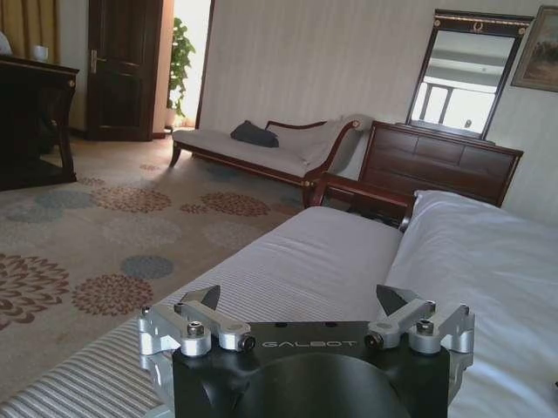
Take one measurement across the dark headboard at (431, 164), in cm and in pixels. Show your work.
True size ≈ 109.9 cm
Edges: (366, 151), (510, 181)
Apparent size = sqrt((510 - 366)^2 + (181 - 151)^2) = 147 px
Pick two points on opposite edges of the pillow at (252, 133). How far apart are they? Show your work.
True size ≈ 43.4 cm
Edges: (236, 128), (277, 142)
Apparent size = sqrt((277 - 236)^2 + (142 - 128)^2) = 43 px
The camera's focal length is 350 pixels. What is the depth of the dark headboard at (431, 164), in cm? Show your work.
Distance = focal length * true size / apparent size = 350 * 109.9 / 147 = 261.7 cm
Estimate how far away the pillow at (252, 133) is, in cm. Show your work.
Distance = focal length * true size / apparent size = 350 * 43.4 / 43 = 353.3 cm
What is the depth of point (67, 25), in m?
3.436
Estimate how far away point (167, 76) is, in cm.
434.8
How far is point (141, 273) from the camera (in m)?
1.529
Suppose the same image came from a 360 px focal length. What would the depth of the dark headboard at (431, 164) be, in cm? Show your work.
Distance = focal length * true size / apparent size = 360 * 109.9 / 147 = 269.1 cm
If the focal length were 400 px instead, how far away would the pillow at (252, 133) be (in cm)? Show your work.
Distance = focal length * true size / apparent size = 400 * 43.4 / 43 = 403.7 cm
